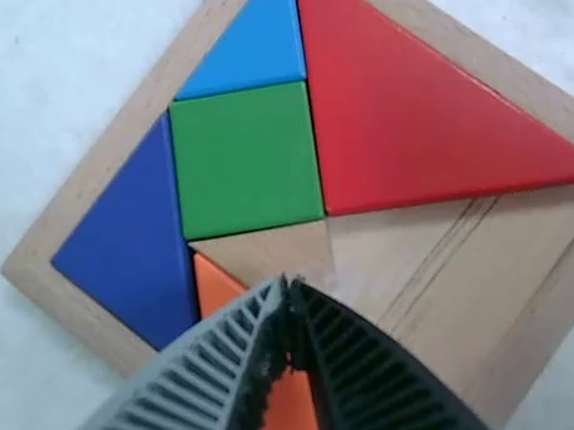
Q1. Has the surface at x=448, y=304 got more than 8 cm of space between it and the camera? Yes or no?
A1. yes

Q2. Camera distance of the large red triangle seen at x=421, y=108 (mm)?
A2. The large red triangle seen at x=421, y=108 sits about 138 mm away.

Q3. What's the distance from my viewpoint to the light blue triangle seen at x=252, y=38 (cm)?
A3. 14.4 cm from the camera.

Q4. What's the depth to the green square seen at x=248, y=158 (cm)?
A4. It's 14.1 cm away.

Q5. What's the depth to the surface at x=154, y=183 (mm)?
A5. The surface at x=154, y=183 sits about 144 mm away.

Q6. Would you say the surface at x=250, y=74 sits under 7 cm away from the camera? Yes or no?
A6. no

